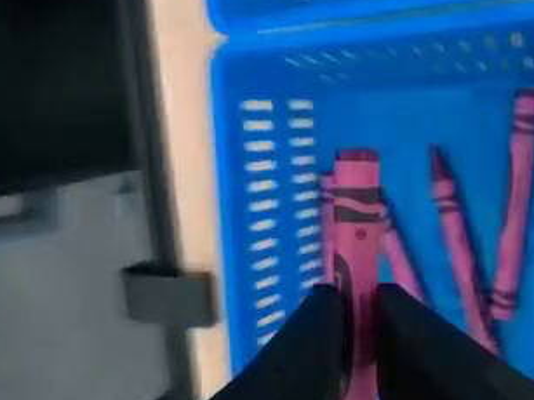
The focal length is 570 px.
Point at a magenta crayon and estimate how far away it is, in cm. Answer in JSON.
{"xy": [527, 98], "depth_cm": 18.0}
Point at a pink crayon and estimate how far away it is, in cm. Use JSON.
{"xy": [357, 204], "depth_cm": 9.8}
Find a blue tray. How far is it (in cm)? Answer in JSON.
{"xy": [395, 86], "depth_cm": 20.3}
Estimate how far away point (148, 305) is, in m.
0.268
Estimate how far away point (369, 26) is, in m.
0.151
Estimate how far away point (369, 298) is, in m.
0.100
